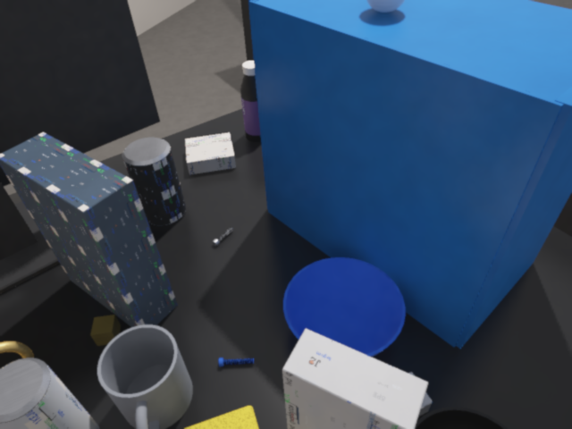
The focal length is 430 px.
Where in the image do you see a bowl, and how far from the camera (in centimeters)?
(346,304), 54.4 centimeters

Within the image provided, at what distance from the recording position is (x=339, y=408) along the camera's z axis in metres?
0.289

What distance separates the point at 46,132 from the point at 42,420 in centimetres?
39.0

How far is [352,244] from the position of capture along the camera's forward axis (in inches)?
21.64

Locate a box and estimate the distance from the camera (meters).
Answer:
(92, 227), 0.398 meters

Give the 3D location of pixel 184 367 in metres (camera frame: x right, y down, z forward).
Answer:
(-0.104, 0.158, 0.446)

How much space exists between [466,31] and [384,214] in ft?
0.634

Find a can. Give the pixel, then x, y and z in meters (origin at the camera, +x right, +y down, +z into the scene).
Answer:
(155, 180), at (-0.181, -0.048, 0.602)

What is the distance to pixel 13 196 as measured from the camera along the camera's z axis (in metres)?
0.731

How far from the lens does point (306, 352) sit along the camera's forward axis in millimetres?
301

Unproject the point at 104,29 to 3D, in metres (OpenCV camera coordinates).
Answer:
(-0.240, -0.244, 0.571)

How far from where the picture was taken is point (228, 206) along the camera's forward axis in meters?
0.692

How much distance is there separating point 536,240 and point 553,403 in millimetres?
173

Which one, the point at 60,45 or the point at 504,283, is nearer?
the point at 504,283

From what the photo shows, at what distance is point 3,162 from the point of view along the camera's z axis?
445 mm

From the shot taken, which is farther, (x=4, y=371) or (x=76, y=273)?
(x=76, y=273)

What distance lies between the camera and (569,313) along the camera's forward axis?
52.7 centimetres

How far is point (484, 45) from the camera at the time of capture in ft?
1.185

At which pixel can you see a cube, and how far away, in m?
(105, 329), 0.507 m

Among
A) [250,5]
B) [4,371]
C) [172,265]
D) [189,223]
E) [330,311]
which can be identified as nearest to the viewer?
[4,371]

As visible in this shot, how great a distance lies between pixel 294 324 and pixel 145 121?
40.1 cm
